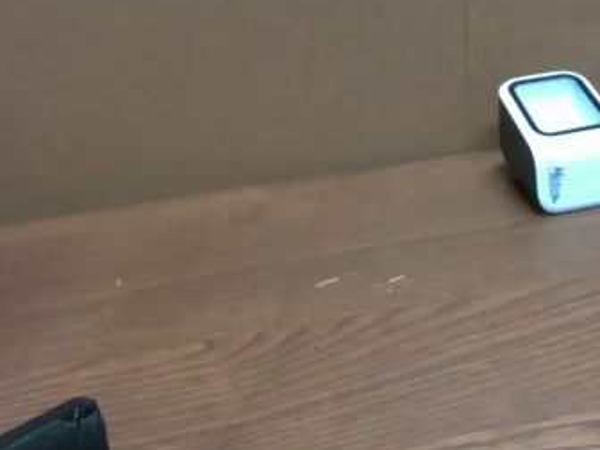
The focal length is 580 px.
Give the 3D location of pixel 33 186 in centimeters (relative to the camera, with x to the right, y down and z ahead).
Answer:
(-27.1, -4.0, 65.6)

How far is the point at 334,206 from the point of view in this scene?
563 millimetres

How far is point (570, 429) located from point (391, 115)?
0.395 meters

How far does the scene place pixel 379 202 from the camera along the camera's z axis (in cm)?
55.1

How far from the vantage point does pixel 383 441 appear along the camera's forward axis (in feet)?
1.005

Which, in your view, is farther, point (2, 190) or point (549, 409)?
point (2, 190)

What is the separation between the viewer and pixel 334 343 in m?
0.384

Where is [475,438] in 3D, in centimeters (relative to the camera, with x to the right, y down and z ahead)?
(9.2, 11.2, 29.3)

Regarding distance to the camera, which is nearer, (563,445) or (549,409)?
(563,445)

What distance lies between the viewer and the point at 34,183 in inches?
25.75

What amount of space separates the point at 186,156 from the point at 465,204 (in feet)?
0.971

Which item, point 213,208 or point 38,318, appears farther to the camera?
point 213,208

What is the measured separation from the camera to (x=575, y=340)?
0.338 metres

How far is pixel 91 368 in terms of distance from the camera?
0.416m

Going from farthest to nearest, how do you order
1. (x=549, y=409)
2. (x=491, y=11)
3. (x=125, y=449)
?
(x=491, y=11), (x=549, y=409), (x=125, y=449)

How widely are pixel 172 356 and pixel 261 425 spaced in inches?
3.94

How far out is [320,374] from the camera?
36.3 cm

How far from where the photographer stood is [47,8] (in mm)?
573

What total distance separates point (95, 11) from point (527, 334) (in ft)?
1.567

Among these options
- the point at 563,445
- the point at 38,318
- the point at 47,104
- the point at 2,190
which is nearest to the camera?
the point at 563,445

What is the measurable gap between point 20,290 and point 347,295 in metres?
0.284

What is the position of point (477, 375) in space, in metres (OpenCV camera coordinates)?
(0.105, 0.090, 0.332)

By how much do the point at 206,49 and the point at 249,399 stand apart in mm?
360
